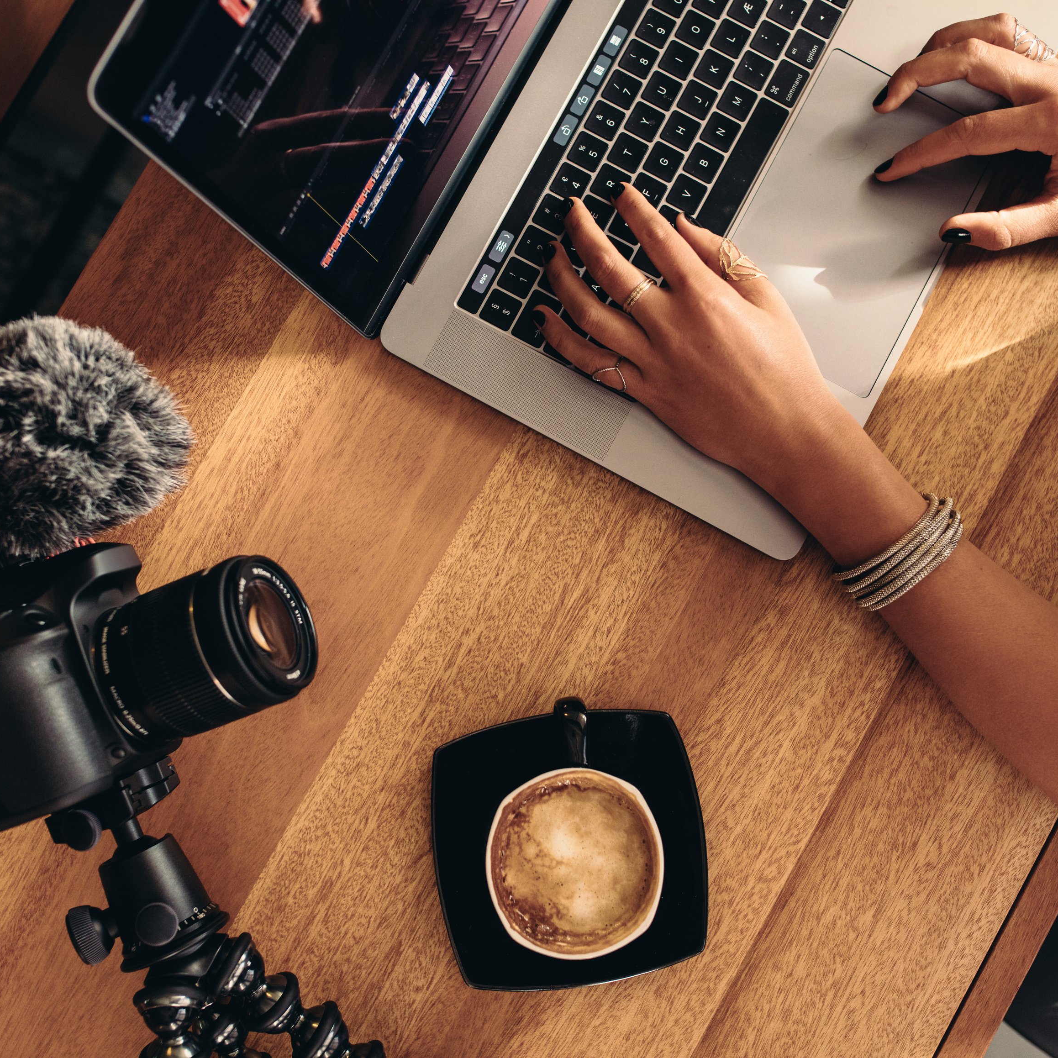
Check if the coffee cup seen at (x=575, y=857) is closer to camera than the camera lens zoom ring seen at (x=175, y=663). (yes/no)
No.

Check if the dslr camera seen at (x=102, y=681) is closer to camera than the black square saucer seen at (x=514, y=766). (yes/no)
Yes.

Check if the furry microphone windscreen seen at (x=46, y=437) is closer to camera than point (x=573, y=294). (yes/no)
Yes.

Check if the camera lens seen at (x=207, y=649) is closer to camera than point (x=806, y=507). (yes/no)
Yes.

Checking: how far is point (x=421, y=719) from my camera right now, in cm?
44.1 centimetres.

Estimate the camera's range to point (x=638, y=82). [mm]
457 millimetres.

